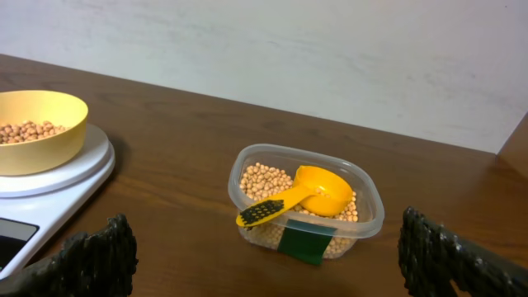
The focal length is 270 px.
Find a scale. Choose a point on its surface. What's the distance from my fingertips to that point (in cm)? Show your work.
Where the fingertips would meet: at (260, 245), depth ≈ 9.5 cm
Scale: at (43, 197), depth ≈ 26.4 cm
Forward = object depth - fingertip depth = 26.4 - 9.5 = 16.9 cm
Right of the fingertips ≈ -21.7 cm
Down from the fingertips ≈ 1.6 cm
Straight-line distance = √(forward² + right² + down²) = √(16.9² + (-21.7)² + 1.6²) = 27.6 cm
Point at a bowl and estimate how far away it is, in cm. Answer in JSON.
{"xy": [30, 157], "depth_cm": 24.6}
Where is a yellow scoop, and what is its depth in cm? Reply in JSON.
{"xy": [310, 194], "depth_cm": 26.0}
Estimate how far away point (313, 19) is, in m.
0.527
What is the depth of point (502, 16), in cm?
51.9
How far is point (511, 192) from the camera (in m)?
0.517
